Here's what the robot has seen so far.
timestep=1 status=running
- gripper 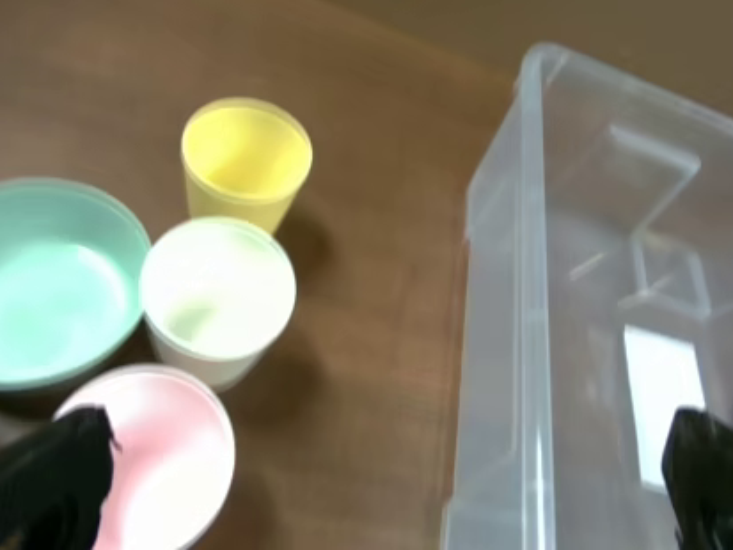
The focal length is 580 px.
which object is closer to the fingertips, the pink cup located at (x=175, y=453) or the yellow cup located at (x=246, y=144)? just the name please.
The pink cup

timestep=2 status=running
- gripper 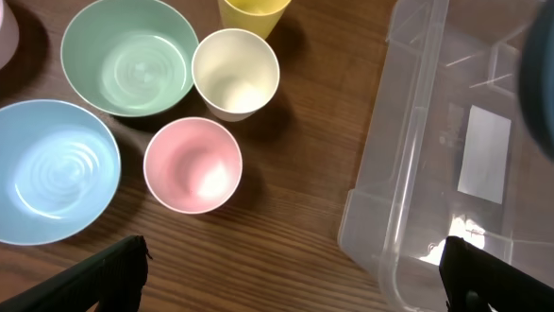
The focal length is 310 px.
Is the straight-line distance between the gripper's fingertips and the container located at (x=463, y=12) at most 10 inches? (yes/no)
No

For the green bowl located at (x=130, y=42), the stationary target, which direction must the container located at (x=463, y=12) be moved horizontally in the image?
Left

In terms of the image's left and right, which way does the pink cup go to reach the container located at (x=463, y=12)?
Right

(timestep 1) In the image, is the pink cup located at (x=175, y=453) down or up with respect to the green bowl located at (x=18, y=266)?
Down

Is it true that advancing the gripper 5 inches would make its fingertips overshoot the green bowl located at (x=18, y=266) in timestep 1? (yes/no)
No

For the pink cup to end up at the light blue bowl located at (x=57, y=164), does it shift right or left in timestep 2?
Left

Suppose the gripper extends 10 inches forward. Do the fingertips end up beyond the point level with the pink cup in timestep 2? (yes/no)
Yes

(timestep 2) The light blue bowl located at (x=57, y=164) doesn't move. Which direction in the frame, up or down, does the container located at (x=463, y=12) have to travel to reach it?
Down

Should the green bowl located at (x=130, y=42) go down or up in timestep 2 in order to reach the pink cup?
Down

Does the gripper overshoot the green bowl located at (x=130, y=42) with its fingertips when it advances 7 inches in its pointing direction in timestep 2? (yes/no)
No

